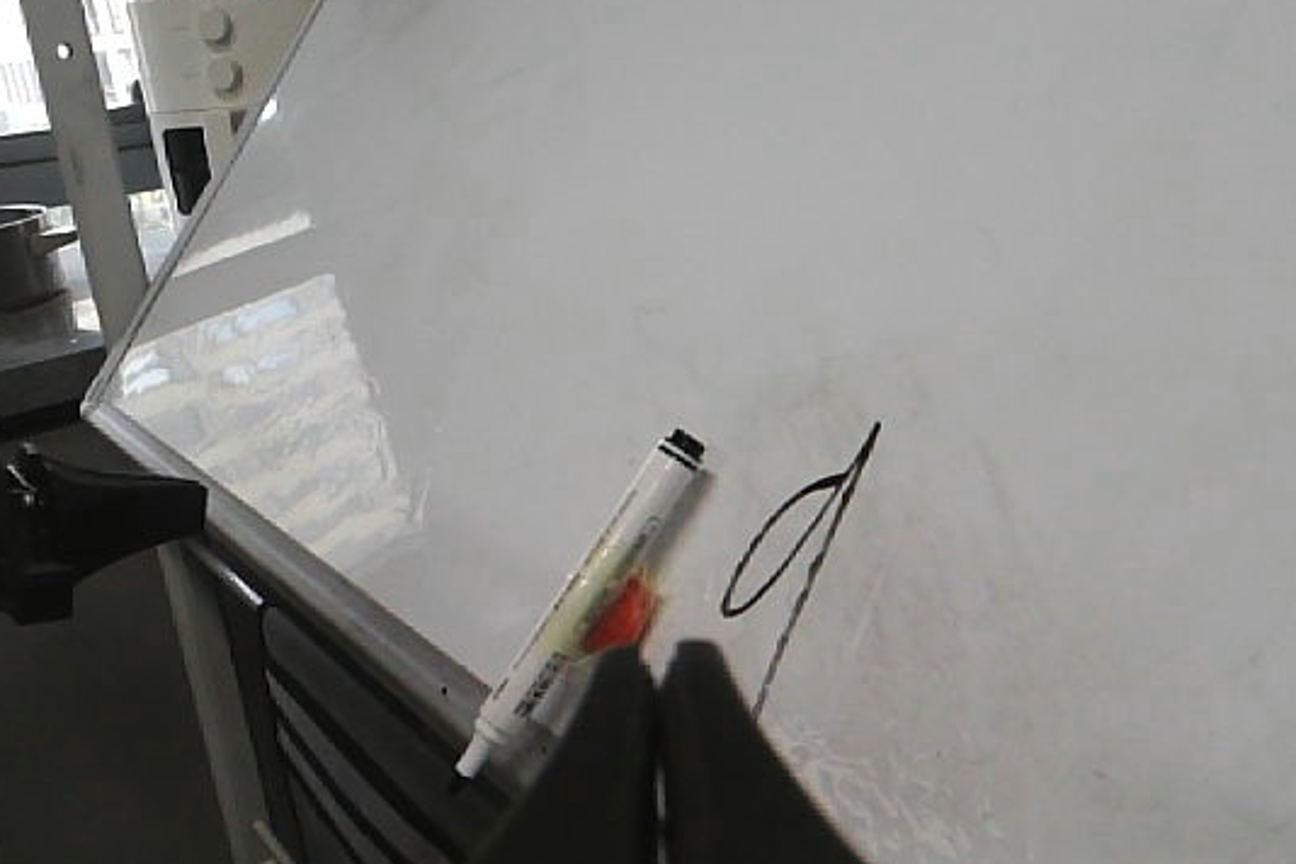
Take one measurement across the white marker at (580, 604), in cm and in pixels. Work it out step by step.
Actual size ≈ 13.1 cm
Edges: (466, 775), (692, 439)
Apparent size = sqrt((692 - 466)^2 + (775 - 439)^2) = 405 px
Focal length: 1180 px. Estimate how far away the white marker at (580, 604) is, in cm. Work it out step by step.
Depth = focal length * actual size / apparent size = 1180 * 13.1 / 405 = 38.2 cm
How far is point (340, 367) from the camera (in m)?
0.623
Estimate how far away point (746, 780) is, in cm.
8.4
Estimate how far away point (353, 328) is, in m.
0.632
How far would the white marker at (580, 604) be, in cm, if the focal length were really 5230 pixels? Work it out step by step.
Depth = focal length * actual size / apparent size = 5230 * 13.1 / 405 = 169.2 cm
